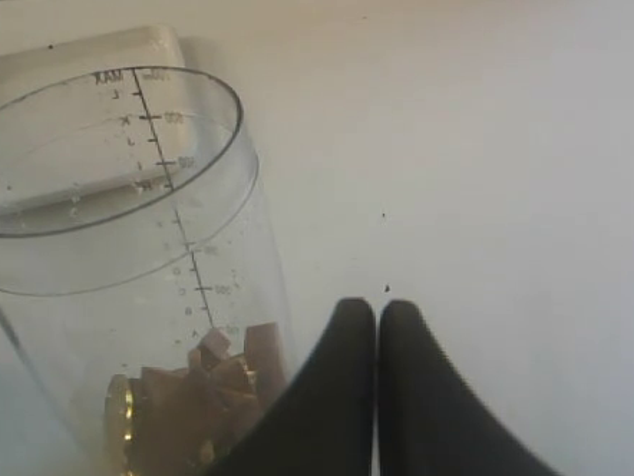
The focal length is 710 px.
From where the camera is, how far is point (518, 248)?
0.373 meters

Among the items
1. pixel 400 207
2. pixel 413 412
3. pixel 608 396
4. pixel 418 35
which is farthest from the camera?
pixel 418 35

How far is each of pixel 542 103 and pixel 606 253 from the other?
15.5cm

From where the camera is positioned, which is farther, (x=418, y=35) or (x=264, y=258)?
(x=418, y=35)

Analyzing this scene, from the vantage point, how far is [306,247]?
1.300 feet

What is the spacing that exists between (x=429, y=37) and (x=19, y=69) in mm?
340

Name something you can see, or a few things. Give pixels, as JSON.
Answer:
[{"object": "measuring cup", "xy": [111, 286]}]

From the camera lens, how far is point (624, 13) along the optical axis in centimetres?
56.8

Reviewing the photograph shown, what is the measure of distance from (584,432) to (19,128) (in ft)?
0.803

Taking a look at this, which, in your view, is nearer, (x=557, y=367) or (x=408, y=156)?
(x=557, y=367)

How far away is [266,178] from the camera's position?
45.3 cm

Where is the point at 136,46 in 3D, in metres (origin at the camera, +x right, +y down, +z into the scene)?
(-0.153, -0.164, 0.608)

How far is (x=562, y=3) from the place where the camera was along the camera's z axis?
596 millimetres

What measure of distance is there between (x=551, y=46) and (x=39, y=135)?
0.414 meters

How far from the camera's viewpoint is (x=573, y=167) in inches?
16.54

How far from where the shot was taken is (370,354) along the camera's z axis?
99mm

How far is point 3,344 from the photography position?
373 mm

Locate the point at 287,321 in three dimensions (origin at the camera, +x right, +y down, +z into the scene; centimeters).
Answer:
(-1.4, 4.1, 35.6)
